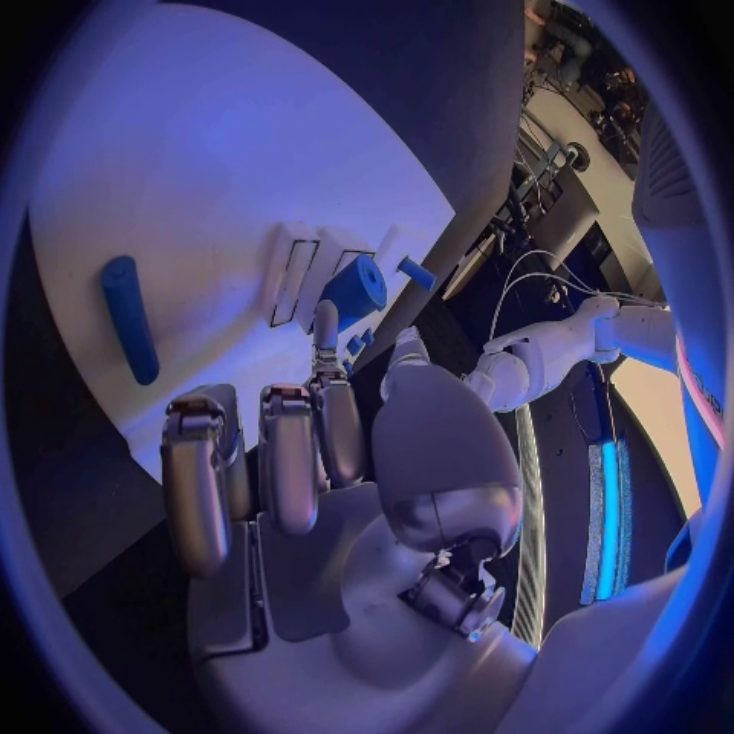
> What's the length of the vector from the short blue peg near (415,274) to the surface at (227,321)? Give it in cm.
They're about 19.7cm apart.
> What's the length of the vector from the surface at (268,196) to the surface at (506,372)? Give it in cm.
They're about 35.9cm apart.
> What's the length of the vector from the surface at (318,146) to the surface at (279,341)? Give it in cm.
They're about 12.8cm apart.
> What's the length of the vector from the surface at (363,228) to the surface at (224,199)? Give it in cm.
They're about 10.7cm apart.
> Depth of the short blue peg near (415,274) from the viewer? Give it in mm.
The camera is 227mm from the short blue peg near (415,274).
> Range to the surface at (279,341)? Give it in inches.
It's 6.8in away.
